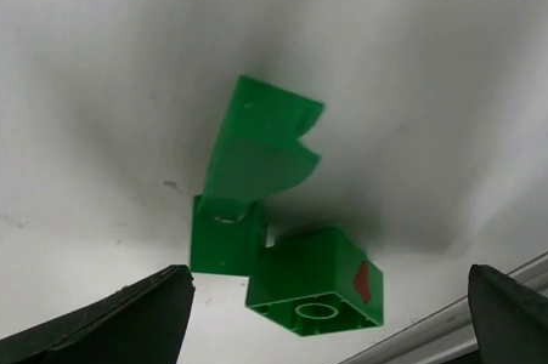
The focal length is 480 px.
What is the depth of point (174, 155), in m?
0.118
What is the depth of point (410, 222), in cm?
14.0
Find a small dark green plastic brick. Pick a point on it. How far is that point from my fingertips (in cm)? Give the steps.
Where the fingertips would meet: at (326, 274), depth ≈ 14.9 cm
Small dark green plastic brick: at (308, 283), depth ≈ 13.2 cm
Ahead = object depth - fingertip depth = 13.2 - 14.9 = -1.7 cm
Right of the fingertips ≈ -0.4 cm
Down from the fingertips ≈ 0.1 cm
Total distance = √(ahead² + right² + down²) = √((-1.7)² + (-0.4)² + 0.1²) = 1.7 cm
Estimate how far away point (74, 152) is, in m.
0.118
